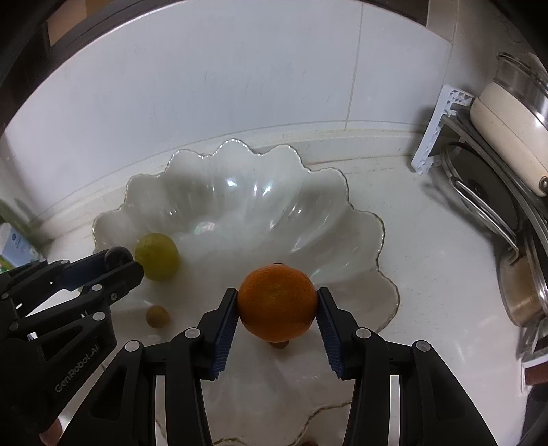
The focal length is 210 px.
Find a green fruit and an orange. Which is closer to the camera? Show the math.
Green fruit: pixel (157, 251), depth ~ 17.4 cm
Orange: pixel (276, 296), depth ~ 10.1 cm
Comparison: 10.1 < 17.4
Closer to the camera: orange
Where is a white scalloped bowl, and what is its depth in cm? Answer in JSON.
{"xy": [236, 211], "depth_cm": 23.4}
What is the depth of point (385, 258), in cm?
21.6
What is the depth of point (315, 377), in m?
0.155
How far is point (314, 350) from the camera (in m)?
0.162
